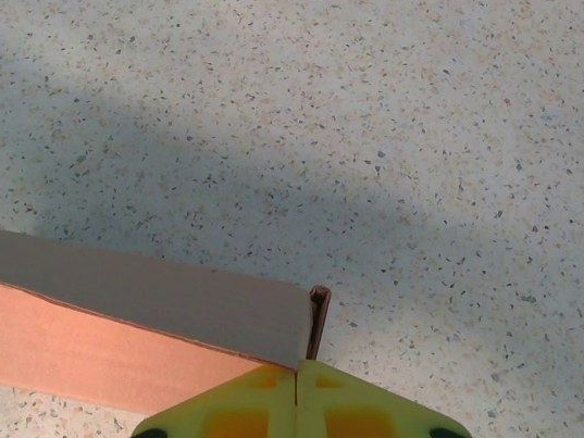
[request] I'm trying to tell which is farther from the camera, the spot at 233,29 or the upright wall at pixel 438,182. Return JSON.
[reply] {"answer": null}
